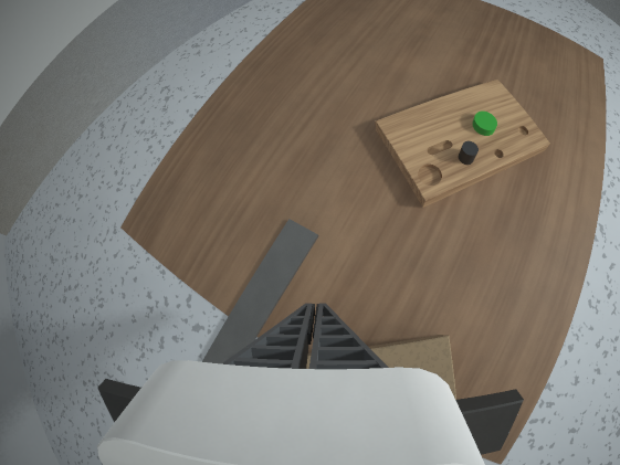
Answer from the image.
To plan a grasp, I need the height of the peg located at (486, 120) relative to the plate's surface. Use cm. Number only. 1
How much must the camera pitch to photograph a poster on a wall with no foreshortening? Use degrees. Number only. 68
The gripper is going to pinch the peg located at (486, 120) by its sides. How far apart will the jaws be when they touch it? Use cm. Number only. 2
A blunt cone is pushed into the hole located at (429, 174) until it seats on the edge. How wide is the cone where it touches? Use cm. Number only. 2
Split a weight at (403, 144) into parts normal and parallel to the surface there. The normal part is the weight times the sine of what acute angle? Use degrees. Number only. 90
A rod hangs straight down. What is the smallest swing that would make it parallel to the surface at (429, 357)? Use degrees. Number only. 90
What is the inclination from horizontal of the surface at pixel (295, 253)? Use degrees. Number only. 0
